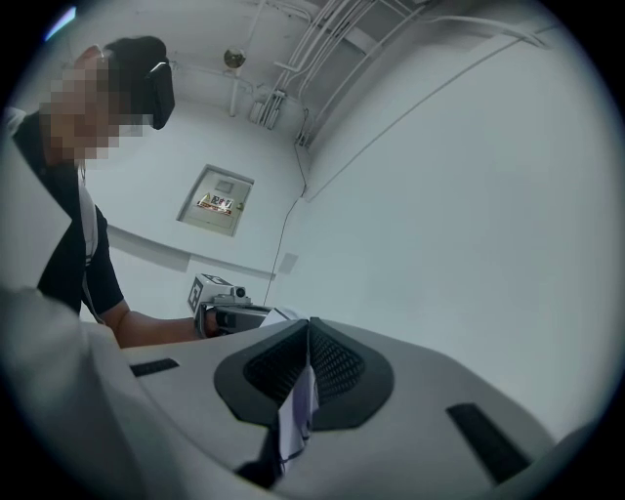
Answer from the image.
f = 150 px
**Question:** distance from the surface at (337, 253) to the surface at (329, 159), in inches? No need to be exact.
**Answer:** Estimated: 35 in.

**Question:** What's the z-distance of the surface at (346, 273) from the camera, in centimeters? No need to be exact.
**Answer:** Roughly 63 cm from the viewpoint.

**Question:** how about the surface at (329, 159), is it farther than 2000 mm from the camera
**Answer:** No.

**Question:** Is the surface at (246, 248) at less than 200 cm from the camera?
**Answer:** Yes.

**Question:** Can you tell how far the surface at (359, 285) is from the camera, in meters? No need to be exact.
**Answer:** The surface at (359, 285) sits about 0.54 m away.

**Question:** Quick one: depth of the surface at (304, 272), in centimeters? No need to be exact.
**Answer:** It's 96 cm away.

